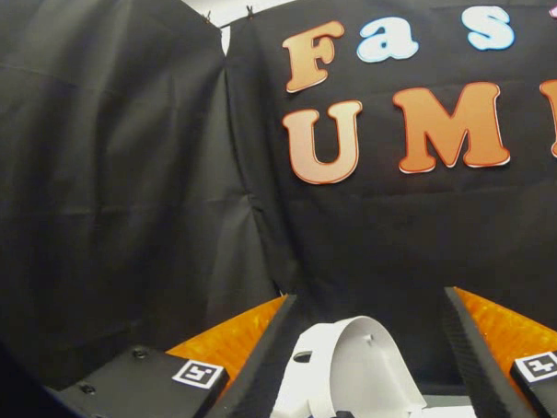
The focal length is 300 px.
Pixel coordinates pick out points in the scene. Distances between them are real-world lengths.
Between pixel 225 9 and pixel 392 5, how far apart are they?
3.169ft

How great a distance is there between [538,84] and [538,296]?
885 mm

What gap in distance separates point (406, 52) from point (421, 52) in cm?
5.6

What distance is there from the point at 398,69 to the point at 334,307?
1094 mm

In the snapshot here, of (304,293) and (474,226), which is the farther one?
(304,293)

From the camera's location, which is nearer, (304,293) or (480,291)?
(480,291)

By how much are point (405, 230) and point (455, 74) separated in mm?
665

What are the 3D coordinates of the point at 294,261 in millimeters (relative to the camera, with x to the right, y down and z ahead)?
(57, 255, 1262)

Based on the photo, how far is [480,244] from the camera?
831mm

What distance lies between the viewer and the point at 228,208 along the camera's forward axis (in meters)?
1.296

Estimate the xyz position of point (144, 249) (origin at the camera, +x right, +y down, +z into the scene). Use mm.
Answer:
(-466, 161, 952)

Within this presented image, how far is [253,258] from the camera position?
1.282 metres

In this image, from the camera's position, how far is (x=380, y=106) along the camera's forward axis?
0.962 m

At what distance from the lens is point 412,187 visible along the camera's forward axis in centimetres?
93.3

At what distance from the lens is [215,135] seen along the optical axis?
4.076 ft

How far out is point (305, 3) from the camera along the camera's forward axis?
1096 millimetres

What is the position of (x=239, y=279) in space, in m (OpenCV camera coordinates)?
(-0.177, 0.337, 1.249)

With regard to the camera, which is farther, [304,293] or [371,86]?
[304,293]

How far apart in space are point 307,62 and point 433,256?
0.998 meters

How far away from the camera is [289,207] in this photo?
1216 mm

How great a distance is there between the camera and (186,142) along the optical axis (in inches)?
44.24
